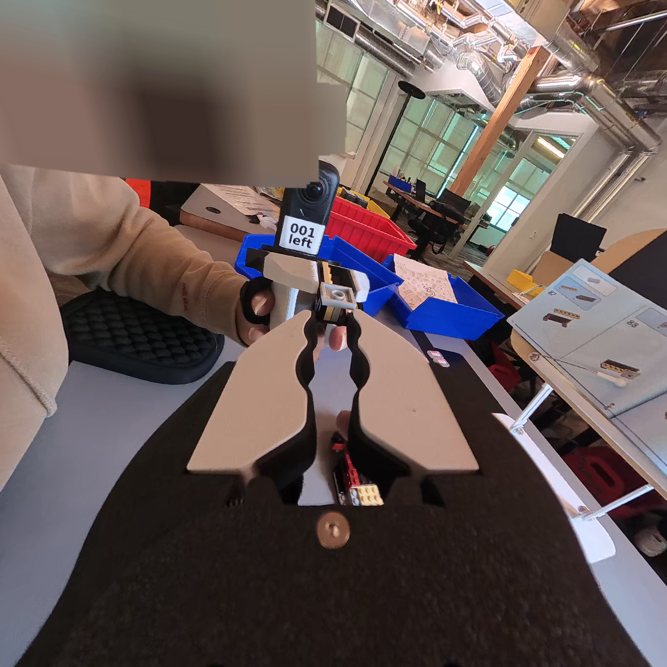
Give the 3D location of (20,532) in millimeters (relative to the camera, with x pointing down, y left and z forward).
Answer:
(136, 215, 192)

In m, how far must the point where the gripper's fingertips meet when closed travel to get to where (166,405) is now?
0.253

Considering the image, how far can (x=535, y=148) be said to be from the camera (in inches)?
192.40

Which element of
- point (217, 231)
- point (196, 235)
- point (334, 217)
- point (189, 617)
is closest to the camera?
point (189, 617)

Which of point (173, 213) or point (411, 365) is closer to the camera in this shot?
point (411, 365)

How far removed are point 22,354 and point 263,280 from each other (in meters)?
0.179

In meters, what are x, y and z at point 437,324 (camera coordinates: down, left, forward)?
(-0.022, -0.258, 0.697)

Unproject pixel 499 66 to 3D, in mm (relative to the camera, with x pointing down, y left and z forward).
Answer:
(-4087, -2537, 4289)

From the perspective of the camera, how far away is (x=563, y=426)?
2158 millimetres

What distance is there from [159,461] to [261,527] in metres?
0.031

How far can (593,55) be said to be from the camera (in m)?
3.065

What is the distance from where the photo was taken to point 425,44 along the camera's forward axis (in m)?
4.871

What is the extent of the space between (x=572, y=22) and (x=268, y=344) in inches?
208.59

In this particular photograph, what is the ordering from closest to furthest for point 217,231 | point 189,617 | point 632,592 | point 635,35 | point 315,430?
point 189,617 → point 315,430 → point 632,592 → point 217,231 → point 635,35

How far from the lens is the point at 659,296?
0.340 metres

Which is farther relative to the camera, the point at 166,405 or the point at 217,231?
the point at 217,231

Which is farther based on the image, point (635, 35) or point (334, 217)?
point (635, 35)

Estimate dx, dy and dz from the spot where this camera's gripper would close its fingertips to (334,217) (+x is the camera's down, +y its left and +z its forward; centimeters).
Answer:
(-31.5, -0.4, 63.9)

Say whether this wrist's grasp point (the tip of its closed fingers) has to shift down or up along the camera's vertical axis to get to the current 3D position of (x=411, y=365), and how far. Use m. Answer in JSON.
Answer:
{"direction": "down", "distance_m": 0.019}

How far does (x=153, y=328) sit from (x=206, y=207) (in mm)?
483

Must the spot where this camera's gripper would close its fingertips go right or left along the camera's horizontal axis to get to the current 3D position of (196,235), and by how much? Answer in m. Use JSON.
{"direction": "left", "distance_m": 0.306}

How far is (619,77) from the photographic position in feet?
10.621

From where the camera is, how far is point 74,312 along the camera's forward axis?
322 mm

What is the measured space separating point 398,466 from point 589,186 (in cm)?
605.9

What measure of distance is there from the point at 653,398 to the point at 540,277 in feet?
6.592

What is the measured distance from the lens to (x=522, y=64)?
346.6 centimetres

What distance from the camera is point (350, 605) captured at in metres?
0.041
